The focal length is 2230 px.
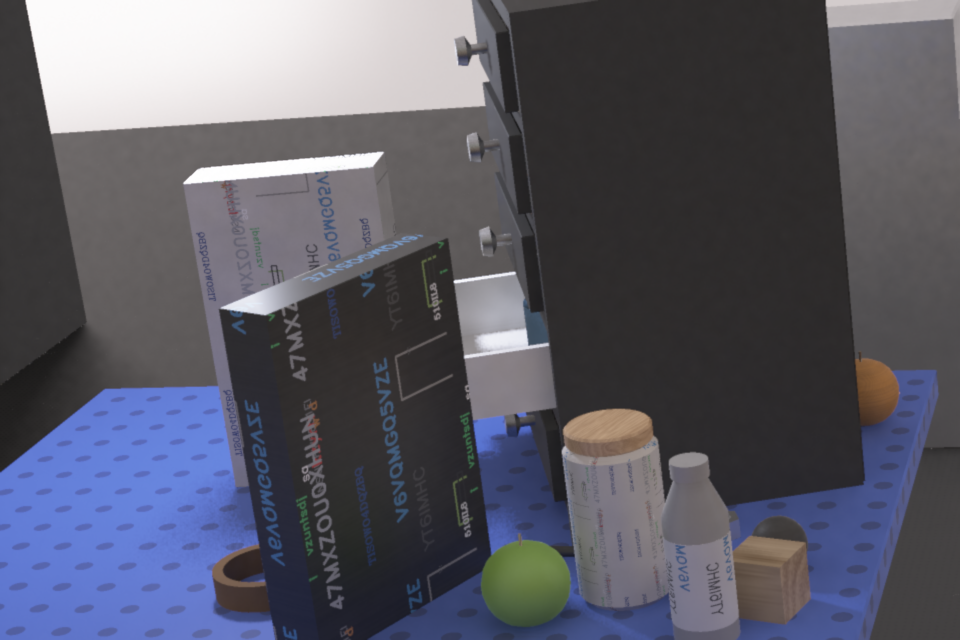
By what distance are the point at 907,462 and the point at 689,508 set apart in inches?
16.04

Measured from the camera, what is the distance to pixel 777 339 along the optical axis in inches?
76.82

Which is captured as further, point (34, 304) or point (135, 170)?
point (135, 170)

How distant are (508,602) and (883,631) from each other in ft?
4.659

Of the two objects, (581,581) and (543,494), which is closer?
(581,581)

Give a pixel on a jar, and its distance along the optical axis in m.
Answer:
(616, 508), 1.780 m

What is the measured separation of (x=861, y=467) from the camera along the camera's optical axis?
199.3 centimetres

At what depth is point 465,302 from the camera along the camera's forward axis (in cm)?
219.4

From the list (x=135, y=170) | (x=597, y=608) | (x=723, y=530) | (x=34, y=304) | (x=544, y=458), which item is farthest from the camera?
(x=135, y=170)

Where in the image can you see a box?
[358, 439]

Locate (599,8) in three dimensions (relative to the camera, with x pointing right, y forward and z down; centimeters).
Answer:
(9.9, 185.4, -25.8)

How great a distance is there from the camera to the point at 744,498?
1.992 meters

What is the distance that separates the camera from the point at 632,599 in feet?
5.917

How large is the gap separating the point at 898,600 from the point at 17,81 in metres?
2.434

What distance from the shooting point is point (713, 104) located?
1.886 meters

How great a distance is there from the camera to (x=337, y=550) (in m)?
1.785

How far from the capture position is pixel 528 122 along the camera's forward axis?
6.155 ft

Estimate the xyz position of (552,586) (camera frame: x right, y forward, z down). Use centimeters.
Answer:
(5.8, 177.8, 21.2)

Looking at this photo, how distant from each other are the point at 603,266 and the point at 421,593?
1.048ft
